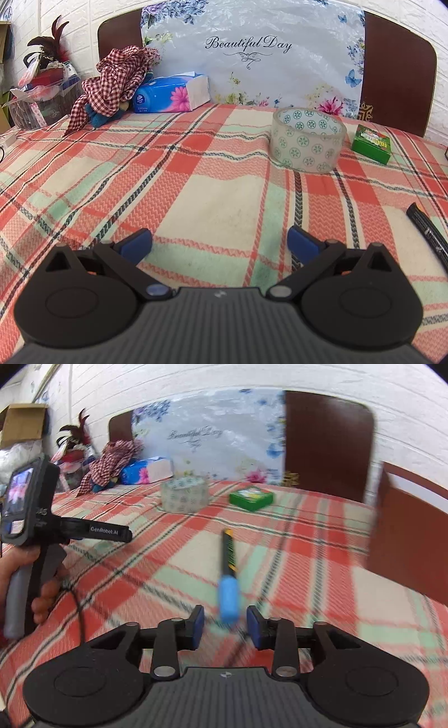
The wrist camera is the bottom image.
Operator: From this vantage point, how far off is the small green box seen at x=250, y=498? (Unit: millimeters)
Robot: 330 mm.
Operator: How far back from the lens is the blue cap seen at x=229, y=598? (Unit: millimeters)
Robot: 161 mm.
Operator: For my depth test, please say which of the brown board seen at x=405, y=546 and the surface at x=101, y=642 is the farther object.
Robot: The brown board seen at x=405, y=546.
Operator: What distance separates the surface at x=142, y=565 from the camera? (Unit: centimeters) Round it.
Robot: 22 cm.
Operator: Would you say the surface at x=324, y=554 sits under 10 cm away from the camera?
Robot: No.
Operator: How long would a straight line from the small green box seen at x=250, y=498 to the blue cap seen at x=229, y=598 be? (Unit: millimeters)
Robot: 217 mm.
